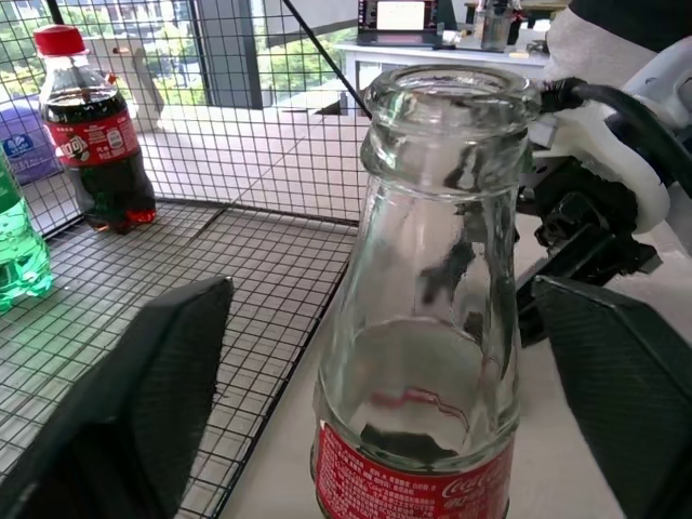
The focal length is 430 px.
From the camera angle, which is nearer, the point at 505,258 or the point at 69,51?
the point at 505,258

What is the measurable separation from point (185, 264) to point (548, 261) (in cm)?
25.4

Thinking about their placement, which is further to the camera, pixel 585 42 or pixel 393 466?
pixel 585 42

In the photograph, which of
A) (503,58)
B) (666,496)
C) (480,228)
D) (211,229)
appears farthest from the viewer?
(503,58)

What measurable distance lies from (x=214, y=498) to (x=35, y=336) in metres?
0.171

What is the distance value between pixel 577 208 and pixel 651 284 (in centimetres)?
14.6

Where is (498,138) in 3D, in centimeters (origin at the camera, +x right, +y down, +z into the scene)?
(2.9, -2.4, 8.1)

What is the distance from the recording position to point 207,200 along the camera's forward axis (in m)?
0.406

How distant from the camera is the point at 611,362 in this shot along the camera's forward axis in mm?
71

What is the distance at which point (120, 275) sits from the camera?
31.8 centimetres

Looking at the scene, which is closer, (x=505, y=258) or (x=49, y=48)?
(x=505, y=258)

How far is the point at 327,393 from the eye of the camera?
0.367 feet

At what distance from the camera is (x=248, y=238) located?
1.166ft

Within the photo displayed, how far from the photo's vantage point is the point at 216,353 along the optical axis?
8.5 centimetres

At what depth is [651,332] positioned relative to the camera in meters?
0.067

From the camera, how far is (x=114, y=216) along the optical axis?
1.169ft

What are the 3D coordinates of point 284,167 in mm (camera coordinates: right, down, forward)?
(-66, -104, 468)

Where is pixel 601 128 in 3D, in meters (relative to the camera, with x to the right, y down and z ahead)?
(0.105, -0.055, 0.173)

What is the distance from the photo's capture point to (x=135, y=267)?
12.84 inches

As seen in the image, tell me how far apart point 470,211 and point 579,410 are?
4.4 cm

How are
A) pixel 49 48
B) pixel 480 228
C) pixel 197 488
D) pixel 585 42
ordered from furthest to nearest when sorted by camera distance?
1. pixel 585 42
2. pixel 49 48
3. pixel 197 488
4. pixel 480 228

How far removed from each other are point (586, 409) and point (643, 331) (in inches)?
0.76

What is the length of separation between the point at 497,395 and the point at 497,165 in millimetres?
54
